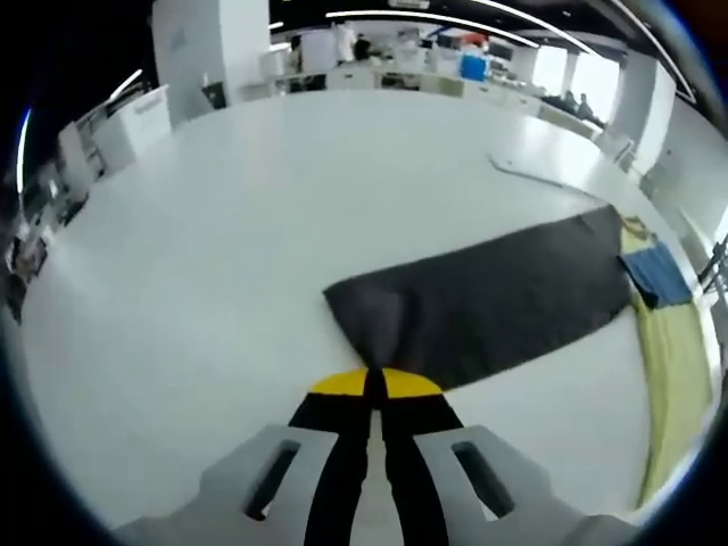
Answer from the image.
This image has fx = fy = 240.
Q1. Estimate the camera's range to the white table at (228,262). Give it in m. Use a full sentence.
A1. The depth of the white table at (228,262) is 0.17 m.

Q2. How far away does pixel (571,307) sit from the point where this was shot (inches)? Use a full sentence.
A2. Relative to the camera, pixel (571,307) sits at a depth of 6 in.

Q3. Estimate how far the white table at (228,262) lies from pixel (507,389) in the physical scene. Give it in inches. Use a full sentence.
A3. The direct distance between pixel (507,389) and the white table at (228,262) works out to 9 in.

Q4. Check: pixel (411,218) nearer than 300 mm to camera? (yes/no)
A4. Yes

